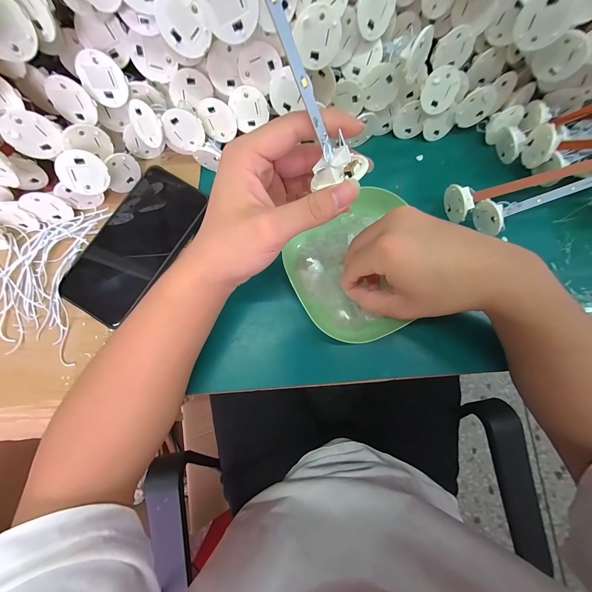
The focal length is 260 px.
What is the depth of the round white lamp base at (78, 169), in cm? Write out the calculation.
Edges: (55, 172), (108, 172)
Physical size ≈ 4.9 cm
Size in pixels = 108 - 55 = 53 px
Depth = focal length * physical size / size in pixels = 260 * 4.9 / 53 = 24.0 cm
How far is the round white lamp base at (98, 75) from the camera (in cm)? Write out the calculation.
Edges: (79, 52), (124, 104)
Physical size ≈ 6.0 cm
Size in pixels = sqrt((124 - 79)^2 + (104 - 52)^2) = 69 px
Depth = focal length * physical size / size in pixels = 260 * 6.0 / 69 = 22.6 cm
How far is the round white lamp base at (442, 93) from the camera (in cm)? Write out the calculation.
Edges: (452, 65), (427, 115)
Physical size ≈ 5.7 cm
Size in pixels = sqrt((452 - 427)^2 + (115 - 65)^2) = 56 px
Depth = focal length * physical size / size in pixels = 260 * 5.7 / 56 = 26.5 cm
